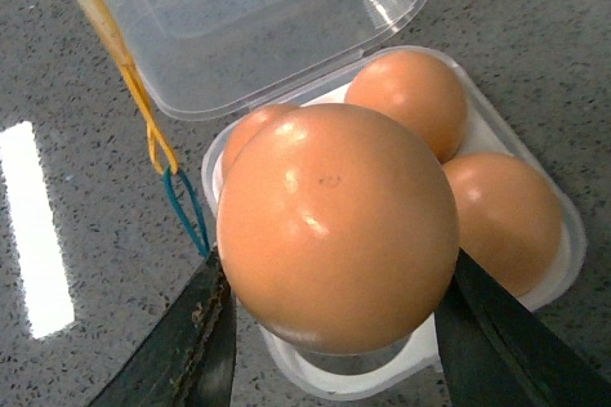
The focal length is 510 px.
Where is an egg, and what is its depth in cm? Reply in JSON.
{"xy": [338, 217], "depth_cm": 7.5}
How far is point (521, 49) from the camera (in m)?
0.230
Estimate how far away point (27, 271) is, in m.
0.217
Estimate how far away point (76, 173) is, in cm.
23.7
